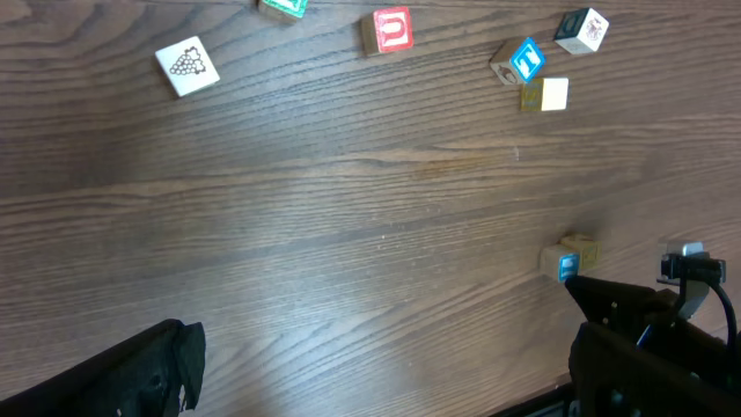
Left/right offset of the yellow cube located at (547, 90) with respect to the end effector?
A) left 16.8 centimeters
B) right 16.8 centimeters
B
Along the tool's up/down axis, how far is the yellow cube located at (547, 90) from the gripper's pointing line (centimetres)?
Up 1.6 centimeters.
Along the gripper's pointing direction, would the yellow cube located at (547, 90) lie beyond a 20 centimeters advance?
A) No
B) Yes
B
